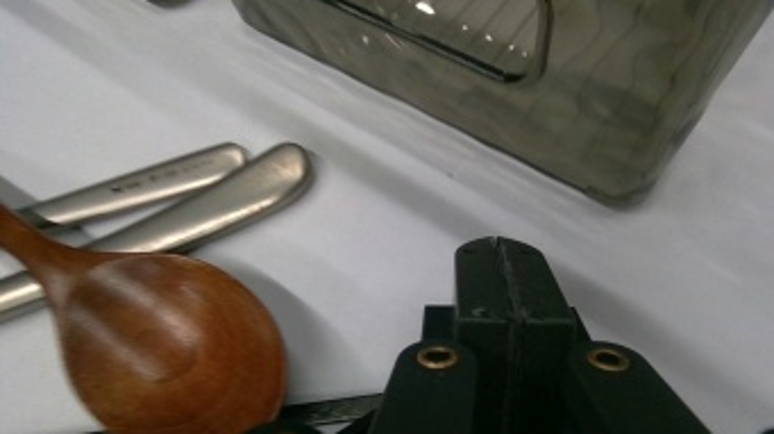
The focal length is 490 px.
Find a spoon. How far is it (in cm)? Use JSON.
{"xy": [157, 353], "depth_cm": 11.1}
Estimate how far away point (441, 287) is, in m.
0.129
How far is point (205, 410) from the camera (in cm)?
10.7
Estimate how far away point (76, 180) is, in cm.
14.8
